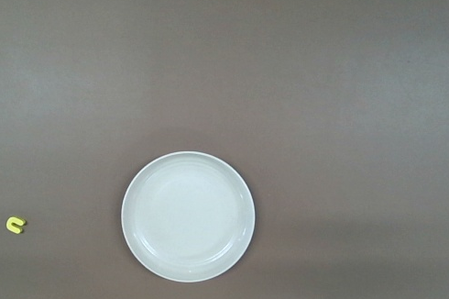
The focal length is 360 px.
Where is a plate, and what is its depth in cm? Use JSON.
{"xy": [187, 207], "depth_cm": 54.3}
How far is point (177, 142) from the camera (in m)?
0.534
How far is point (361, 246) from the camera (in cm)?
54.8
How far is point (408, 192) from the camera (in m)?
0.536
